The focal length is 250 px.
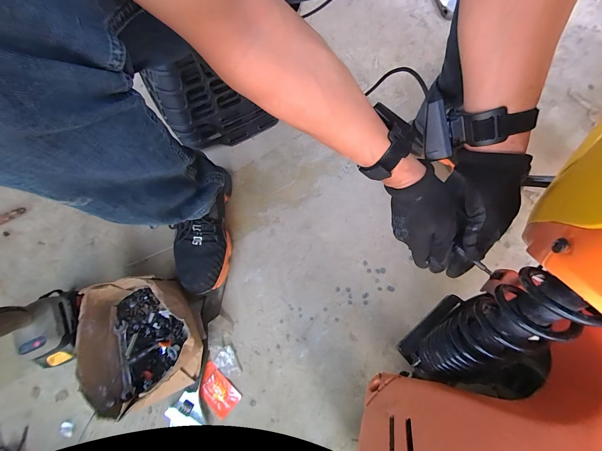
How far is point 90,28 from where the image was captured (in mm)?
147

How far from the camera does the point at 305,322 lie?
0.505 meters

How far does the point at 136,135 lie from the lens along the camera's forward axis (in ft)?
0.719

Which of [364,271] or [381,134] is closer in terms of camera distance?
[381,134]

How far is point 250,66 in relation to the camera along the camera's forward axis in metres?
0.220

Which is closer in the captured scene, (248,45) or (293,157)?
(248,45)

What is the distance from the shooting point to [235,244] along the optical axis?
21.31 inches

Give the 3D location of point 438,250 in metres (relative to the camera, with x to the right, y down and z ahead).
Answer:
(0.169, 0.030, 0.312)

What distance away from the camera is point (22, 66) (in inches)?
4.67

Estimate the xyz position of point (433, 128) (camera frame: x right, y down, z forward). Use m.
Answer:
(0.159, -0.116, 0.302)

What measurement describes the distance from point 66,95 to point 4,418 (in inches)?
26.02

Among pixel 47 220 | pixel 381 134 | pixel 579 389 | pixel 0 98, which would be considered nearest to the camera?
pixel 0 98

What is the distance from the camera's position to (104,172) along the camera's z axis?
20.4 cm

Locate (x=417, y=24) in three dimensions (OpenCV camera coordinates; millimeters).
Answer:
(334, -575, 723)

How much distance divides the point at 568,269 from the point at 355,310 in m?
0.414

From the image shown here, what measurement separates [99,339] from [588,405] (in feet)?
2.046

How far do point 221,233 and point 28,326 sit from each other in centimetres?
32.6

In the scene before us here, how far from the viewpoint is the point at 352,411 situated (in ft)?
1.538

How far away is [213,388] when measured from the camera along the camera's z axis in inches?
18.42

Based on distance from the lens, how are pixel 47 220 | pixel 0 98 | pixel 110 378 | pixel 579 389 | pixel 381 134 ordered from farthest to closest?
1. pixel 47 220
2. pixel 110 378
3. pixel 381 134
4. pixel 579 389
5. pixel 0 98

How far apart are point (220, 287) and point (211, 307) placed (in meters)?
0.040

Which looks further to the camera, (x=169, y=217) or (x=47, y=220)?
(x=47, y=220)

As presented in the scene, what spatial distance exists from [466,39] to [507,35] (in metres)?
0.036
